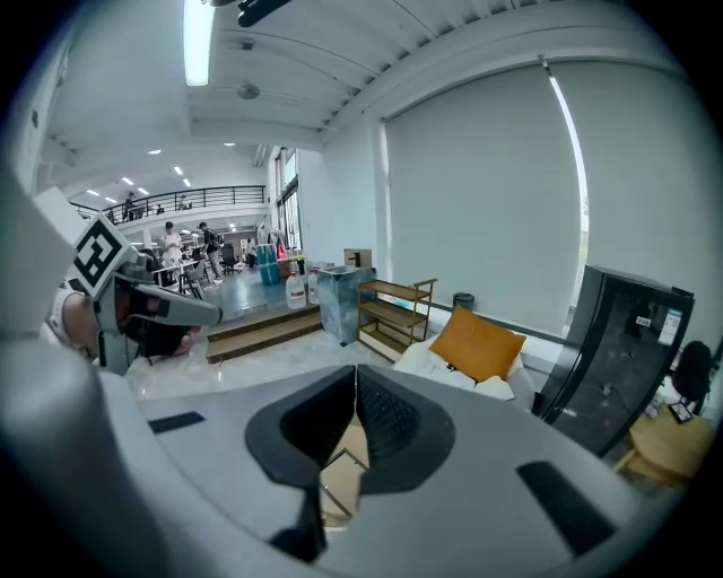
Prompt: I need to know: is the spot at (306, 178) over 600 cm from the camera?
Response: no

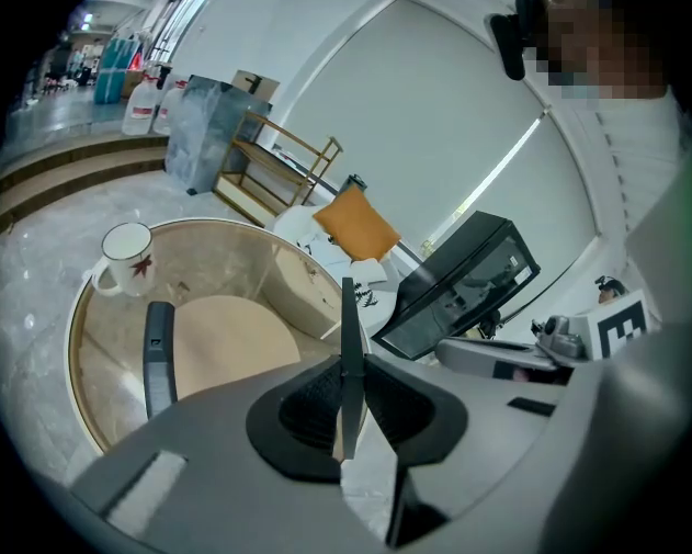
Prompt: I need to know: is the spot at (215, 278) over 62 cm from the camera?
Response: no

